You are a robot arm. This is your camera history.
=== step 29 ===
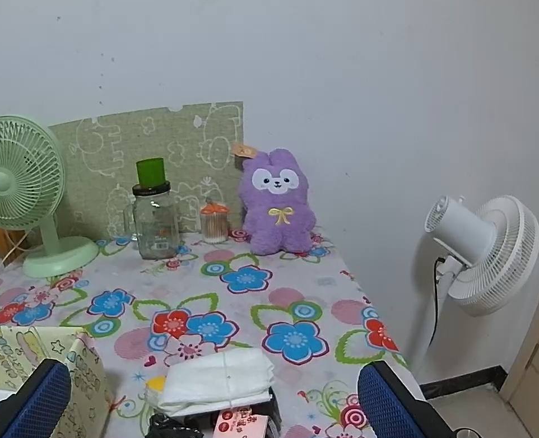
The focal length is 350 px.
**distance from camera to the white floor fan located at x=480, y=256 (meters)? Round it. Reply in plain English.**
The white floor fan located at x=480, y=256 appears at a camera distance of 0.66 m.

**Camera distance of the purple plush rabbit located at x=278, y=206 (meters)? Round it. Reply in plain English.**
The distance between the lens and the purple plush rabbit located at x=278, y=206 is 0.65 m.

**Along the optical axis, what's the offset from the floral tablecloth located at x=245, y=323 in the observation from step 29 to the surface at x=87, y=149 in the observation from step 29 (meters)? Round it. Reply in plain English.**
Seen from the camera, the surface at x=87, y=149 in the observation from step 29 lies further off than the floral tablecloth located at x=245, y=323 in the observation from step 29 by about 0.24 m.

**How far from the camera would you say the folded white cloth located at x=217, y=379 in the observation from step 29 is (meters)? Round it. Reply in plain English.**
The scene depth at the folded white cloth located at x=217, y=379 in the observation from step 29 is 0.25 m.

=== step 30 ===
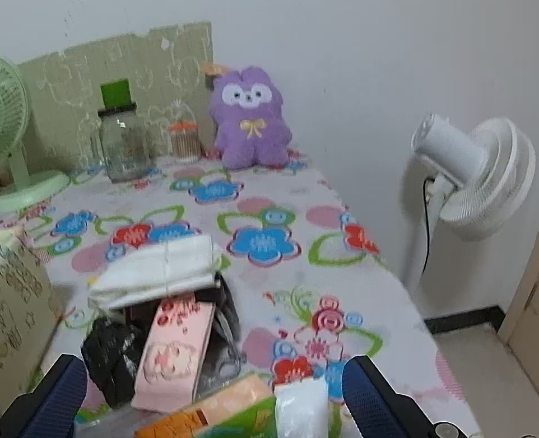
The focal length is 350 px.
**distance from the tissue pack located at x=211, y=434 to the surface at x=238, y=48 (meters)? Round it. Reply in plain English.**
The direct distance between the tissue pack located at x=211, y=434 and the surface at x=238, y=48 works out to 0.69 m.

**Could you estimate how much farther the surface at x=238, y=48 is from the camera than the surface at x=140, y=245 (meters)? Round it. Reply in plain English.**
Depth-wise, the surface at x=238, y=48 exceeds the surface at x=140, y=245 by 0.26 m.

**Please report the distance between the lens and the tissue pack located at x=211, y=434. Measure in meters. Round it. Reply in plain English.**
The distance between the lens and the tissue pack located at x=211, y=434 is 0.14 m.

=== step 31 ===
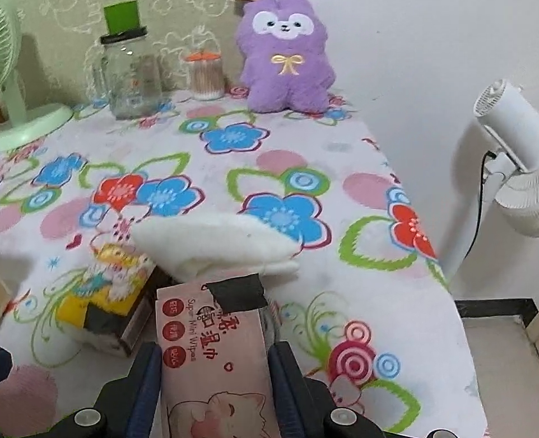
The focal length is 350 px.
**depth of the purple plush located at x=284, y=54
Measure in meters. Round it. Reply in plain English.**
The photo places the purple plush located at x=284, y=54 at a depth of 0.46 m.

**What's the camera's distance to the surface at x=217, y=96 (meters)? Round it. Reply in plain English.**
In camera coordinates, the surface at x=217, y=96 has a depth of 0.55 m.

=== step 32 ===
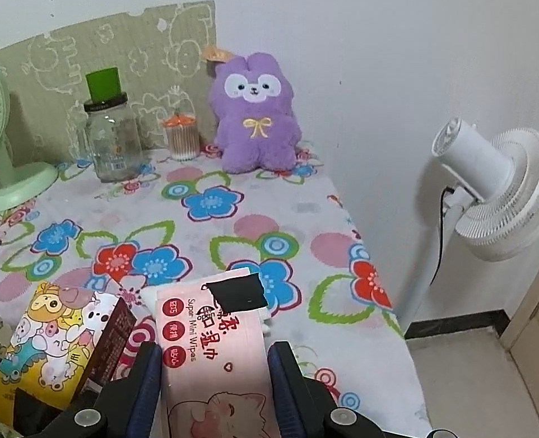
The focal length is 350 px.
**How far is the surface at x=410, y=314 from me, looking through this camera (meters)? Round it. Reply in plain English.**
Along the camera's viewing axis, the surface at x=410, y=314 is 0.80 m out.

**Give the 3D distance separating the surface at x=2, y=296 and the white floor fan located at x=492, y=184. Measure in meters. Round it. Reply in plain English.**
Taking depth into account, the surface at x=2, y=296 and the white floor fan located at x=492, y=184 are 0.79 m apart.

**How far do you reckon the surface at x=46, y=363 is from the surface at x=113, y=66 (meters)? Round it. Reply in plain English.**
From the surface at x=46, y=363 to the surface at x=113, y=66 it is 0.61 m.

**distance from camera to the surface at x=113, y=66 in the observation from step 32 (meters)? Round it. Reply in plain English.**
The scene depth at the surface at x=113, y=66 in the observation from step 32 is 0.56 m.

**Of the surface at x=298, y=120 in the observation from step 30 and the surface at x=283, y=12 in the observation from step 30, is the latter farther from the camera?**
no

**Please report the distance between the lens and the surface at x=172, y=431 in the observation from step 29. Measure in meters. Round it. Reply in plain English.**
The surface at x=172, y=431 in the observation from step 29 is at a depth of 0.23 m.

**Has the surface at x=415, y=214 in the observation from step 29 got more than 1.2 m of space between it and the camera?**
no

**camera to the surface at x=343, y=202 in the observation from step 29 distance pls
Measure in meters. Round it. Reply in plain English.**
The distance between the lens and the surface at x=343, y=202 in the observation from step 29 is 0.80 m.

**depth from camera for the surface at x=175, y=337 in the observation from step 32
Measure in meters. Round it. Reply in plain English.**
In camera coordinates, the surface at x=175, y=337 in the observation from step 32 has a depth of 0.12 m.

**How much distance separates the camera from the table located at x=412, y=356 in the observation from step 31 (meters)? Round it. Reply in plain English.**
The table located at x=412, y=356 in the observation from step 31 appears at a camera distance of 0.19 m.

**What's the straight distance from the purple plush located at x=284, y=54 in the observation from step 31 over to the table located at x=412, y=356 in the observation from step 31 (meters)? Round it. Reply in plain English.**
The distance separating the purple plush located at x=284, y=54 in the observation from step 31 and the table located at x=412, y=356 in the observation from step 31 is roughly 0.42 m.

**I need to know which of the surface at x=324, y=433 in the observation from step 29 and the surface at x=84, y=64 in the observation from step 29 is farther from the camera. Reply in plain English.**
Between the surface at x=324, y=433 in the observation from step 29 and the surface at x=84, y=64 in the observation from step 29, the more distant from the lens is the surface at x=84, y=64 in the observation from step 29.

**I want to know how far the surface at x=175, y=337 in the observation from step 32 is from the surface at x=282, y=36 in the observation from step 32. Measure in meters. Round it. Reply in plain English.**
The 3D distance between the surface at x=175, y=337 in the observation from step 32 and the surface at x=282, y=36 in the observation from step 32 comes to 0.60 m.

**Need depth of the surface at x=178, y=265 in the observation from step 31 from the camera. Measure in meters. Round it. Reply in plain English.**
The surface at x=178, y=265 in the observation from step 31 has a depth from the camera of 0.17 m.

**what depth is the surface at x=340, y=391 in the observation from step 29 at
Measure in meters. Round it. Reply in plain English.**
The surface at x=340, y=391 in the observation from step 29 sits 0.33 m from the camera.

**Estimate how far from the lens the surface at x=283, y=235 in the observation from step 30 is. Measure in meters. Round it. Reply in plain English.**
The surface at x=283, y=235 in the observation from step 30 sits 0.40 m from the camera.

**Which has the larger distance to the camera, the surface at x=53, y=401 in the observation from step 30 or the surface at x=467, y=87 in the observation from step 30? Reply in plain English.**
Given the surface at x=53, y=401 in the observation from step 30 and the surface at x=467, y=87 in the observation from step 30, the farther one from the lens is the surface at x=467, y=87 in the observation from step 30.

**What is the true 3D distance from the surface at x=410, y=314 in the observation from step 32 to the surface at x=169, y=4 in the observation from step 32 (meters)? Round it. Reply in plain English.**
The distance of the surface at x=410, y=314 in the observation from step 32 from the surface at x=169, y=4 in the observation from step 32 is about 0.86 m.

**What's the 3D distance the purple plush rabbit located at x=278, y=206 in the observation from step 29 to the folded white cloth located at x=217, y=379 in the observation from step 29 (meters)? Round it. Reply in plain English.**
As the crow flies, the purple plush rabbit located at x=278, y=206 in the observation from step 29 to the folded white cloth located at x=217, y=379 in the observation from step 29 is 0.43 m.

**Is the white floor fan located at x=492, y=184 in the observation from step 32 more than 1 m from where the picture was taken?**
no

